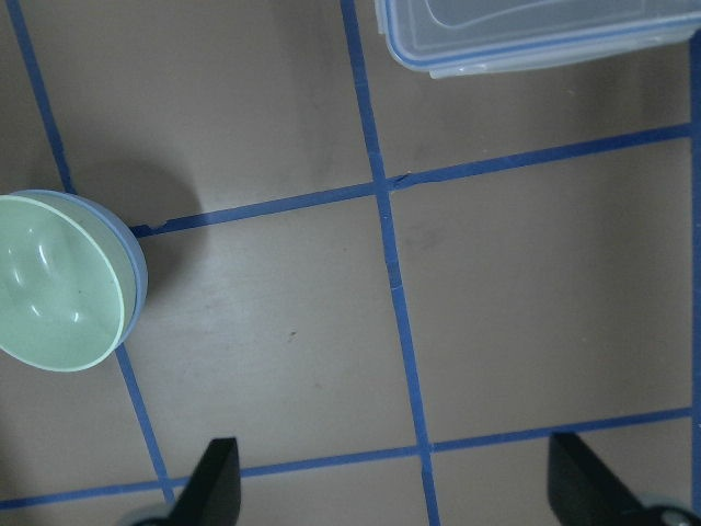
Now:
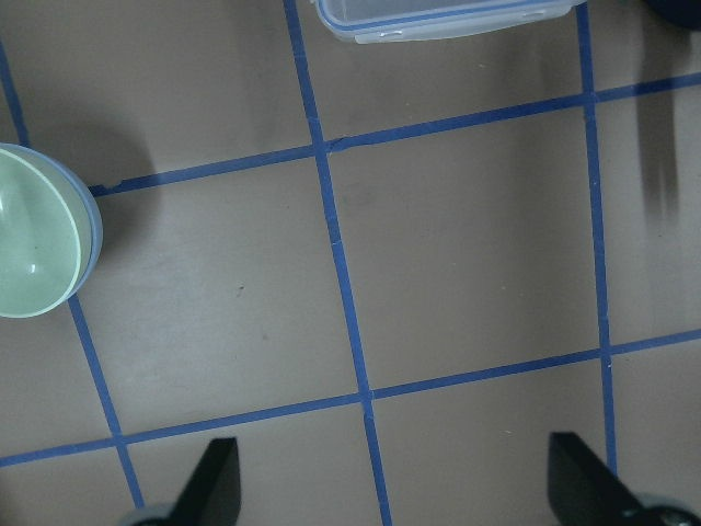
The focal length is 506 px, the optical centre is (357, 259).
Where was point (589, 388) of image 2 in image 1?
[677, 449]
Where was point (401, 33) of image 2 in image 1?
[484, 66]
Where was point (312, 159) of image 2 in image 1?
[373, 198]
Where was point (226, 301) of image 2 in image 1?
[276, 348]
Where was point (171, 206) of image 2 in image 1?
[219, 247]
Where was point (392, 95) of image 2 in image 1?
[465, 127]
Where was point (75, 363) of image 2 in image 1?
[120, 405]
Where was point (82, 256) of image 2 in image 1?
[126, 312]
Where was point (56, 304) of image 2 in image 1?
[102, 357]
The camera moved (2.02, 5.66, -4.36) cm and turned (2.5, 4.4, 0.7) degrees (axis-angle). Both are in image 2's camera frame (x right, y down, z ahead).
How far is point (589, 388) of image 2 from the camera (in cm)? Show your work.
Match in image 1: (677, 449)
Lens distortion: small
With the camera's turn undone = (677, 449) rotated by (-2.5, -4.4, -0.7) degrees = (632, 462)
Disparity in y = 462 - 388 = 74 px
Pixels from centre = 462 - 259 = 203 px
Depth = (focal length · move down - pixels from centre · move ahead) / disparity = (506 · 5.66 - 203 · (-4.36)) / 74 = (2863.96 - (-885.08)) / 74 = 3749.04 / 74 = 50.7 cm
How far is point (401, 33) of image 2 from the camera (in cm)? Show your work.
Match in image 1: (484, 66)
Lens distortion: small
With the camera's turn undone = (484, 66) rotated by (-2.5, -4.4, -0.7) degrees = (440, 92)
Disparity in y = 92 - 33 = 59 px
Pixels from centre = 92 - 259 = -167 px
Depth = (focal length · move down - pixels from centre · move ahead) / disparity = (506 · 5.66 - (-167) · (-4.36)) / 59 = (2863.96 - 728.12) / 59 = 2135.84 / 59 = 36.2 cm
